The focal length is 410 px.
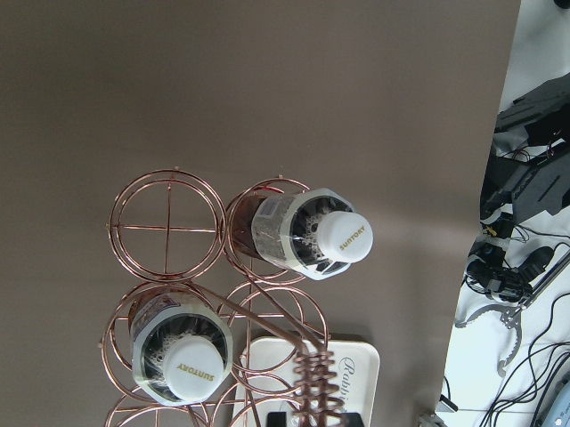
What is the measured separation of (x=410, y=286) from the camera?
0.667m

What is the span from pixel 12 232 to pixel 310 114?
415 millimetres

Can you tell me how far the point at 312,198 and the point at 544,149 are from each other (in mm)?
639

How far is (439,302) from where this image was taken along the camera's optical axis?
685 mm

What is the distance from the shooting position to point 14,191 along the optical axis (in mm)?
497

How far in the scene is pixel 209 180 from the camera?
0.564 m

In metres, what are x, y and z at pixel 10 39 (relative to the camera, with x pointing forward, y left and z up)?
(0.483, 0.323, 0.208)

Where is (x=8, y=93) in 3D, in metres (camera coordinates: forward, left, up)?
(0.487, 0.327, 0.145)

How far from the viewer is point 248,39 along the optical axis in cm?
56.3

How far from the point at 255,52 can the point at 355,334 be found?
0.442 meters

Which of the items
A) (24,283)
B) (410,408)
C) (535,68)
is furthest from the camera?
(535,68)

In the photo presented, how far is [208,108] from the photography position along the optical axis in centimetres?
55.6

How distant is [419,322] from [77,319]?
1.664 feet

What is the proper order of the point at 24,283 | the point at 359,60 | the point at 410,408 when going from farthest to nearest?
the point at 410,408
the point at 359,60
the point at 24,283

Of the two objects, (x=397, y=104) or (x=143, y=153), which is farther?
(x=397, y=104)

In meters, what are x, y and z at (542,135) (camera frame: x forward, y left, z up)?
(0.696, -0.434, 0.136)

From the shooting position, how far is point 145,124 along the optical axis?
0.534m

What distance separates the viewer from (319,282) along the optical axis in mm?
622

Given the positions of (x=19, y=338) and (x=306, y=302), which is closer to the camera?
(x=19, y=338)

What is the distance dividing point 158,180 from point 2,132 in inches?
7.27

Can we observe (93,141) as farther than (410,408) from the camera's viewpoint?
No

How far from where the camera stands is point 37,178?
1.651ft

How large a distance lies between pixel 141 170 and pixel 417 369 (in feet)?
1.744
